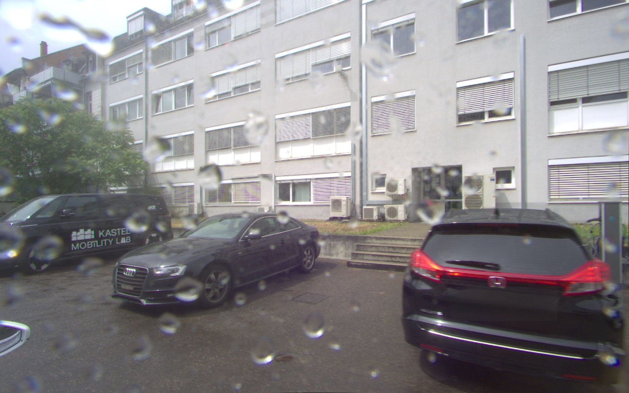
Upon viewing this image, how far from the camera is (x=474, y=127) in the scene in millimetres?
12036

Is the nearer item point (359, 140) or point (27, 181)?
point (359, 140)

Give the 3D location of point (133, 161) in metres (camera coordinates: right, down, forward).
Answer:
(-10.31, -2.22, 18.24)

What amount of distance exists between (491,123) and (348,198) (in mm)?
6144

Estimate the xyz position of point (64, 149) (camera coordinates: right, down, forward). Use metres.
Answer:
(-13.89, -2.85, 17.85)

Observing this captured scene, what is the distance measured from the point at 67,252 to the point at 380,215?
10.5 metres

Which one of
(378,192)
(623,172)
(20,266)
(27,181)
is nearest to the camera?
(20,266)

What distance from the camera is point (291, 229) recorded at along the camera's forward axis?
6.87 metres

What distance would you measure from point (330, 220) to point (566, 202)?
27.8 feet

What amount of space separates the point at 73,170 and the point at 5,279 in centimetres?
1193

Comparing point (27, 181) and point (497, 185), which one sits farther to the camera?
point (27, 181)

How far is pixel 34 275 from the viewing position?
7.30 m

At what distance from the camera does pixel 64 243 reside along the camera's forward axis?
8100 mm

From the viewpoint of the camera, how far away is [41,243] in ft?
25.3

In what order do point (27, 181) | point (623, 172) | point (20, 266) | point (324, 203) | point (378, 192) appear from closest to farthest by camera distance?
point (20, 266), point (623, 172), point (378, 192), point (324, 203), point (27, 181)

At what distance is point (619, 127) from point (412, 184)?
21.6 feet

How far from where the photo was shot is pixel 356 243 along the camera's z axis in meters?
8.51

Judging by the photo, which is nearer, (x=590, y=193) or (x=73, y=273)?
(x=73, y=273)

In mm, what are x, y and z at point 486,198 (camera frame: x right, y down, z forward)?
(6026, -126, 11311)

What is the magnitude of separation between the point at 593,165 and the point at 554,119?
189cm

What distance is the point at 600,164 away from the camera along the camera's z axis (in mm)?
10309

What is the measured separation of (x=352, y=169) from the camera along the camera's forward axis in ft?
47.7

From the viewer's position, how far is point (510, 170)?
11606mm
